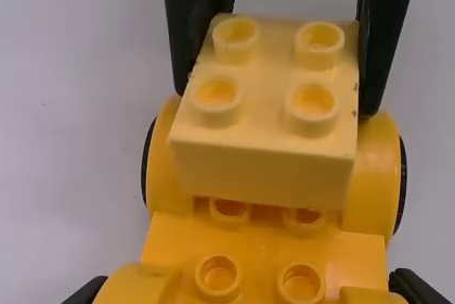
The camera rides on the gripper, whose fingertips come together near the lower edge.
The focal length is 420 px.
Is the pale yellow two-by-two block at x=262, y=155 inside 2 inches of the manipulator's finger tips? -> yep
